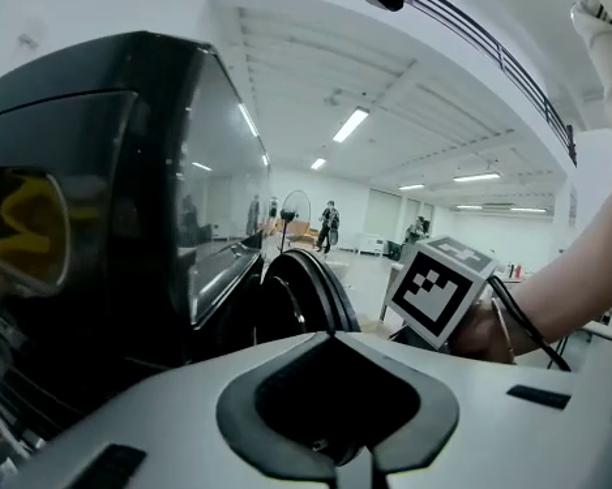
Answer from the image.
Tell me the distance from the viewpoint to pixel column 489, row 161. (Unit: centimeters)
I'd estimate 290.1 cm.
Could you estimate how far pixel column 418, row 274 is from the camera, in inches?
I'd say 6.5 in.
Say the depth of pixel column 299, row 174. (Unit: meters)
Around 5.369 m.
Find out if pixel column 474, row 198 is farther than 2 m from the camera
yes
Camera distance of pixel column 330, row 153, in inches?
I'd say 192.4 in.
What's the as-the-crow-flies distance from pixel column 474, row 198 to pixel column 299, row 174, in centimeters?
About 533.4 cm, straight-line.
